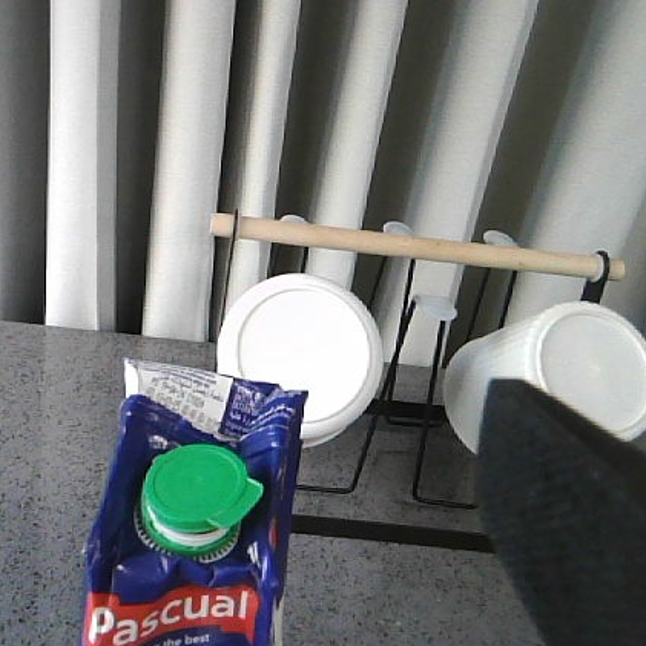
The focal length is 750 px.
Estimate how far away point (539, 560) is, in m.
0.087
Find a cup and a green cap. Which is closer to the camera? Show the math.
Cup: pixel (574, 350), depth ≈ 39.3 cm
Green cap: pixel (200, 490), depth ≈ 21.9 cm
Comparison: 21.9 < 39.3
Closer to the camera: green cap
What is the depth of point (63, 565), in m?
0.429
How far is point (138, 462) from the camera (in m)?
0.231
